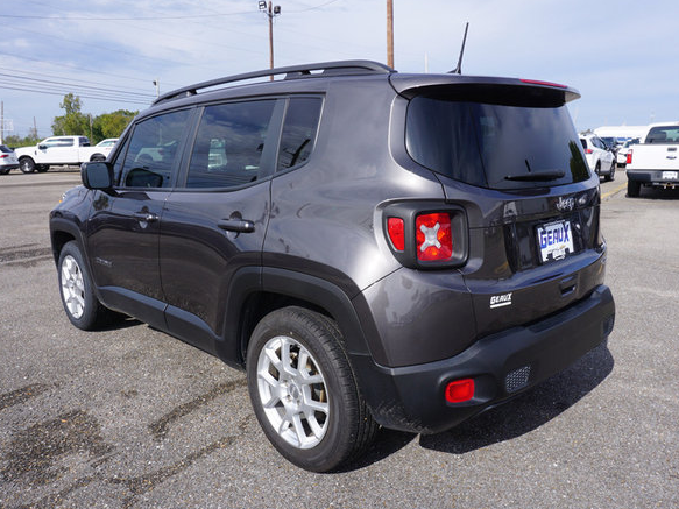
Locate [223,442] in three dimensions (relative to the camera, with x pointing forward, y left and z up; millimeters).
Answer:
(2909, 594, -956)

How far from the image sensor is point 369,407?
7.70 ft

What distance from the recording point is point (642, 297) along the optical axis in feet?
17.6

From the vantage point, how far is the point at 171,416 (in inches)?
126

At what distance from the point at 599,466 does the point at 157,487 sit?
6.61ft

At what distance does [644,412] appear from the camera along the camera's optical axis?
3.11 meters

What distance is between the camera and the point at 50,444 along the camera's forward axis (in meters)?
2.93

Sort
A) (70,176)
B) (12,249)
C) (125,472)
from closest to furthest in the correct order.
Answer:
1. (125,472)
2. (12,249)
3. (70,176)

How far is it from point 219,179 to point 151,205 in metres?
0.67

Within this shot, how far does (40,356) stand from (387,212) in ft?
10.4

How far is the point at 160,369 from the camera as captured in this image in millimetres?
3847

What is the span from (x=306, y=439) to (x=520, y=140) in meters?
1.68

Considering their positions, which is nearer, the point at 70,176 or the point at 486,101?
the point at 486,101

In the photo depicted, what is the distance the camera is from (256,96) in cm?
300

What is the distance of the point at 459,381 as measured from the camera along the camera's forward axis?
87.6 inches

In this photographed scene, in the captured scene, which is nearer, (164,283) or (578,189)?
(578,189)

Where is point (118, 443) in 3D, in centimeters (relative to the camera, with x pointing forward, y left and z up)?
(292, 113, -96)

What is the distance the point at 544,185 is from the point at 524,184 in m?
0.17

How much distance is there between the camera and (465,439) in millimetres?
2884

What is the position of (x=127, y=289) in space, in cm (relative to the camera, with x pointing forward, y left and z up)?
(387, 143, -24)

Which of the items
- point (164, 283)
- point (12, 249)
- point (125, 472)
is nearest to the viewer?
point (125, 472)

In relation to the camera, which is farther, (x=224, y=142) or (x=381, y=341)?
(x=224, y=142)

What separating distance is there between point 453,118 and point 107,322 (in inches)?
137
